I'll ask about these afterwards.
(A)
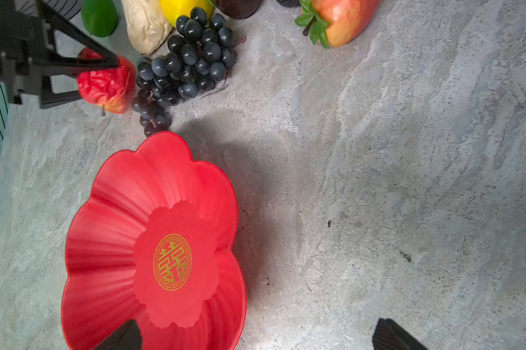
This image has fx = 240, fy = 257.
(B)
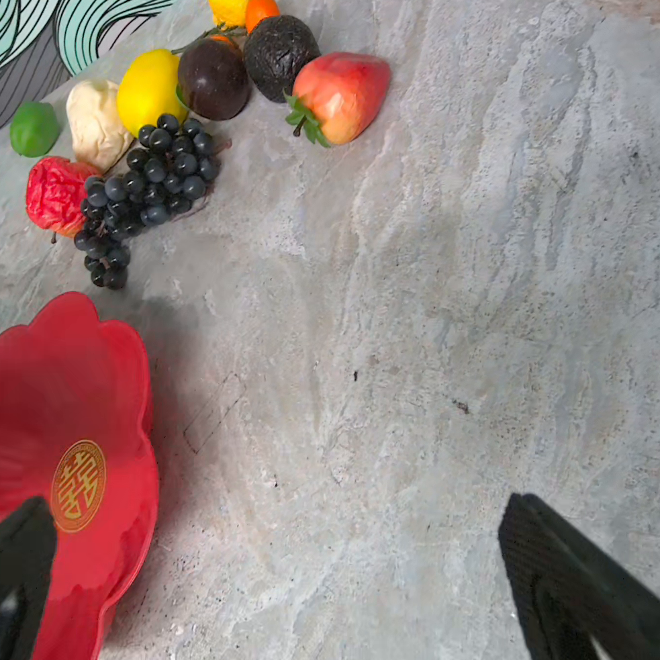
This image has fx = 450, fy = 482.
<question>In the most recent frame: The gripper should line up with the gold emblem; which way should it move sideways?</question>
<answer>Left</answer>
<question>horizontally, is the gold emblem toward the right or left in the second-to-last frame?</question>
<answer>Left</answer>
